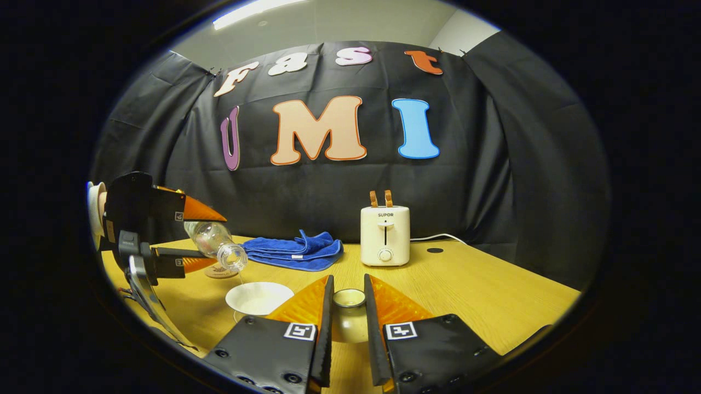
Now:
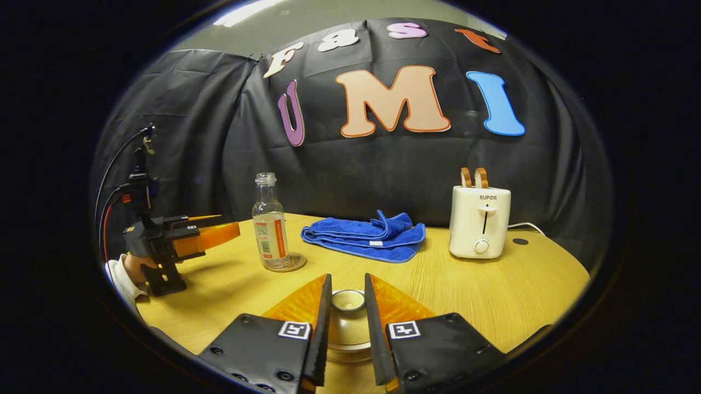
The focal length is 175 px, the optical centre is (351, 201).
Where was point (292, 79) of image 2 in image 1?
[237, 103]
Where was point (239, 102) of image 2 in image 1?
[187, 120]
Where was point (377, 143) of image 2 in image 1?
[301, 170]
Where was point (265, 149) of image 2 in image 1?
[204, 171]
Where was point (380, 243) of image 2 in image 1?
[300, 256]
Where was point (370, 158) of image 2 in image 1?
[294, 184]
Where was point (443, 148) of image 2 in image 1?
[359, 173]
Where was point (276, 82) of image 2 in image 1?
[224, 104]
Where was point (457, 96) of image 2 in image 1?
[378, 124]
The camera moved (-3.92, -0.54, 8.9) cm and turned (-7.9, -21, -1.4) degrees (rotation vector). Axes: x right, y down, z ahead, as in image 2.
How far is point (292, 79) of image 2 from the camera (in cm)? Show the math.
In image 1: (237, 103)
Lens distortion: too large to triangulate
Depth ~ 64.2 cm
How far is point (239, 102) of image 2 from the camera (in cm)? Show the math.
In image 1: (187, 120)
Lens distortion: too large to triangulate
Depth ~ 77.4 cm
